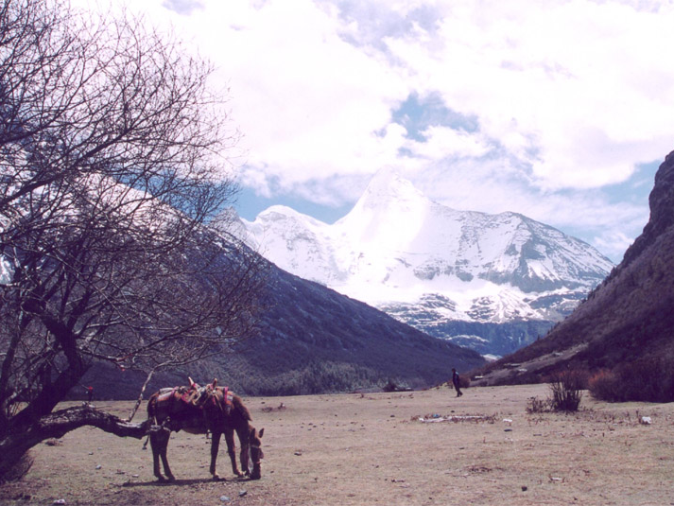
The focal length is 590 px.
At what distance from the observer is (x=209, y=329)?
890cm

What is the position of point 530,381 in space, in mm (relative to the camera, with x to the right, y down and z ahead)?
(13240, 8786, 40209)

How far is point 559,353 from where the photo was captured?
4674cm

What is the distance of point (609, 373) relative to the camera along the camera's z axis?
2250 centimetres

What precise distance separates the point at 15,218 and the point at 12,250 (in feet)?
5.13

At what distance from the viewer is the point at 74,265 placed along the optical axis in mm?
7339

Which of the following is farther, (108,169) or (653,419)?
(653,419)

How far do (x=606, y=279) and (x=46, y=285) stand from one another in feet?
208

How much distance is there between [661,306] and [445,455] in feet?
115

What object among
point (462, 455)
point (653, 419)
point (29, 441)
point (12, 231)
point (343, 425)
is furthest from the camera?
point (343, 425)

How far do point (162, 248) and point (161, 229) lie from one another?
36 centimetres

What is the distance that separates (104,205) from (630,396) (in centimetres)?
1783

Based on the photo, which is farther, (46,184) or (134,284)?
(134,284)

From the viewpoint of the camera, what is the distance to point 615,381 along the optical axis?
1964 centimetres

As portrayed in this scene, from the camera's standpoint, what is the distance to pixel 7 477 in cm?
919

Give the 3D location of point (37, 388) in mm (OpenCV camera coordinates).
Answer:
(-4536, 2047, 9023)

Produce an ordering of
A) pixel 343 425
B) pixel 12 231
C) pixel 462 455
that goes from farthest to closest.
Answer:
pixel 343 425 → pixel 462 455 → pixel 12 231

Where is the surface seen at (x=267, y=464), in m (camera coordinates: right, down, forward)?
(-1.24, 3.80, 10.62)

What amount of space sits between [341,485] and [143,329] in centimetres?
353

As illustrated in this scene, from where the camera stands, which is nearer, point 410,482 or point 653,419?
point 410,482

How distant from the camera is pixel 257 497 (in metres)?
7.72

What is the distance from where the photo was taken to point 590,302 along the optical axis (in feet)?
191

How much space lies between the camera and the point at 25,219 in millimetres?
6888
